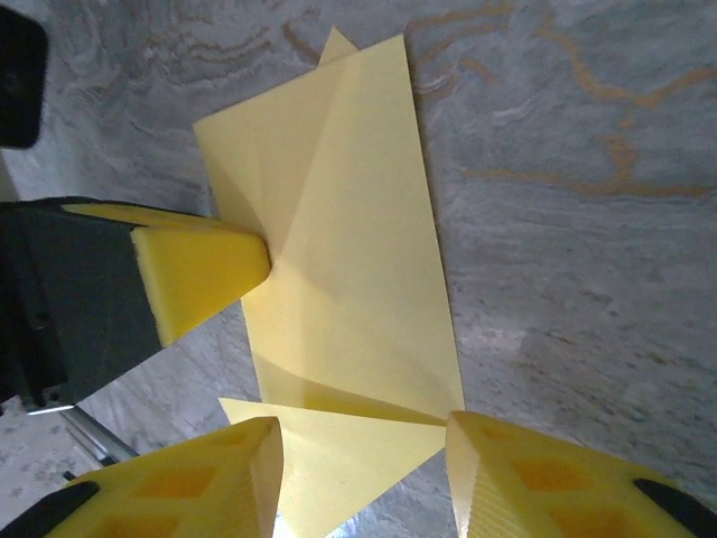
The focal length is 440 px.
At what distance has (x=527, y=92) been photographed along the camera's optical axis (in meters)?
0.079

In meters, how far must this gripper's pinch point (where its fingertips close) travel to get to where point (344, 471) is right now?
0.075

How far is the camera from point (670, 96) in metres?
0.066

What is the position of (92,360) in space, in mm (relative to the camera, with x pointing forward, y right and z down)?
(128, -79, 27)

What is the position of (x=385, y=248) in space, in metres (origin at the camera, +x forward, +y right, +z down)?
(0.114, 0.007, -0.006)

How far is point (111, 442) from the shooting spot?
1.490 feet

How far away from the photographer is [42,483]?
62.2 cm

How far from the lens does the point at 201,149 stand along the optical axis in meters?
0.158

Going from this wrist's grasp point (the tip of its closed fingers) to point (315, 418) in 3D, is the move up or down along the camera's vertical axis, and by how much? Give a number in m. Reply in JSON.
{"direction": "down", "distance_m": 0.019}

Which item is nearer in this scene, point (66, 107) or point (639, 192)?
point (639, 192)

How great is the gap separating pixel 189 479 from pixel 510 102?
0.087 metres

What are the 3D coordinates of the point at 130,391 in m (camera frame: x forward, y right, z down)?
(0.335, -0.177, 0.094)

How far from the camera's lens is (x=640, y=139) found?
0.070 meters

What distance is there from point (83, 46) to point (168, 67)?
7.6 cm

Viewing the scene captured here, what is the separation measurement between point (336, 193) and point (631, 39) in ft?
0.236

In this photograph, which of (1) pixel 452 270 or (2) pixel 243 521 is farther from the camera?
(1) pixel 452 270

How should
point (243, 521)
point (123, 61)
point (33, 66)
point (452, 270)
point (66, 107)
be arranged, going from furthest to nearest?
point (66, 107)
point (123, 61)
point (33, 66)
point (452, 270)
point (243, 521)

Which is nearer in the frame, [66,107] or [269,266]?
[269,266]

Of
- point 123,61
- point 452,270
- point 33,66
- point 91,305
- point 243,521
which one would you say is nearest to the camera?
point 243,521

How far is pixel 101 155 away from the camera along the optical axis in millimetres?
224

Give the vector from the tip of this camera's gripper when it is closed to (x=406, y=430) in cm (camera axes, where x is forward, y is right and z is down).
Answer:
(3.6, 1.3, 1.2)

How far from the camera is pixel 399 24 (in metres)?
0.092

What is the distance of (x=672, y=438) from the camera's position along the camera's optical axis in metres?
0.082

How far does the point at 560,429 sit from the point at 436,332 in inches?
1.39

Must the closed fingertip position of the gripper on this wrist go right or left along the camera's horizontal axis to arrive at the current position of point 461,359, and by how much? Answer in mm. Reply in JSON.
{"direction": "right", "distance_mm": 24}

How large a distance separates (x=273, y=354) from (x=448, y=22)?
0.125m

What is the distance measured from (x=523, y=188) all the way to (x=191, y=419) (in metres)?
0.243
